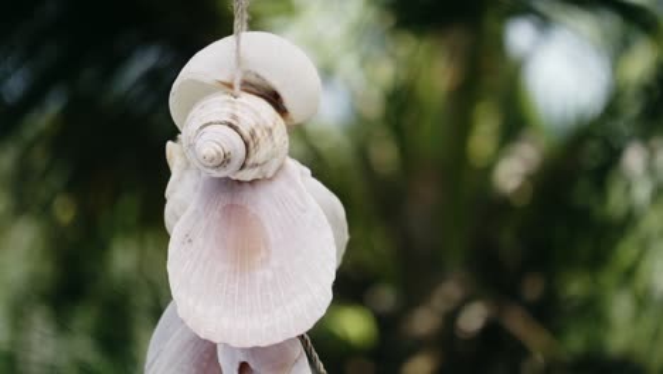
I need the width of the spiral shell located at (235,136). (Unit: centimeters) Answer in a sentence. The spiral shell located at (235,136) measures 2.9 centimeters across.
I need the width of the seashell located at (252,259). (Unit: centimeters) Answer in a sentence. The seashell located at (252,259) measures 4.7 centimeters across.
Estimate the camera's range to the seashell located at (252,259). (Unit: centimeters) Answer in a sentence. The range from the camera to the seashell located at (252,259) is 40.7 centimeters.
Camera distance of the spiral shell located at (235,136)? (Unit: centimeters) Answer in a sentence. In this image, the depth of the spiral shell located at (235,136) is roughly 39.6 centimeters.
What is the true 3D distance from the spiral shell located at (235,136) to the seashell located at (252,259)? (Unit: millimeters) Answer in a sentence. A straight line from the spiral shell located at (235,136) to the seashell located at (252,259) would be 36 millimeters long.
